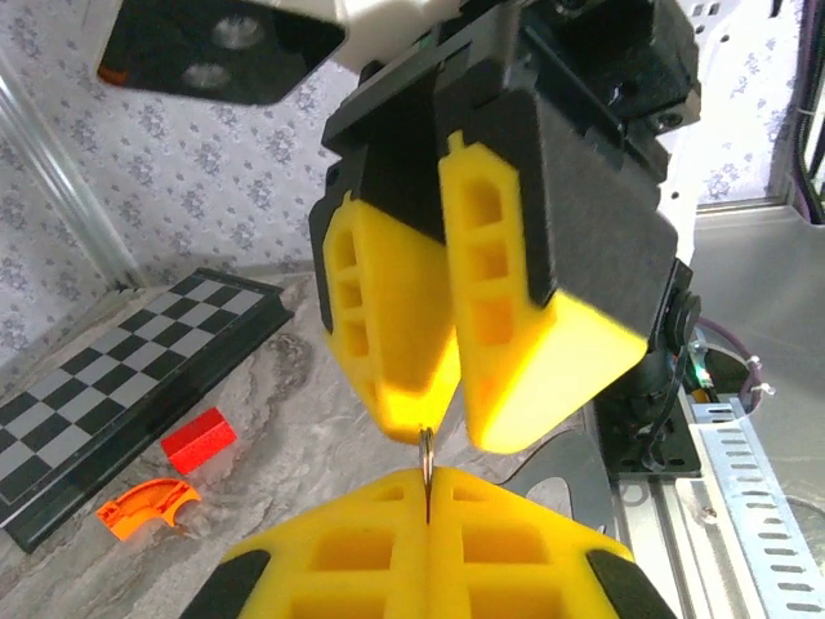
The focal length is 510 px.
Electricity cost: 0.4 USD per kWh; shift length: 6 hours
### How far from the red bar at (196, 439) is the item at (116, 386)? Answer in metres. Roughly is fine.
0.14 metres

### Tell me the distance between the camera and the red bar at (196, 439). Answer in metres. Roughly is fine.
0.48 metres

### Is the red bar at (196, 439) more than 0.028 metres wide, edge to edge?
Yes

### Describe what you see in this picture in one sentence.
Two grippers with yellow fingers meet at a thin metal item above a grey marbled surface, with a checkered board, a red block and an orange curved piece to the left and floral wallpaper behind.

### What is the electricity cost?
0.4 USD per kWh

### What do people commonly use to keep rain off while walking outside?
An umbrella

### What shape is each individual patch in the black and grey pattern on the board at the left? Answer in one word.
Square

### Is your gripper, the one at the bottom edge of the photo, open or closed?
My gripper is closed, with its two yellow fingers meeting in the middle.

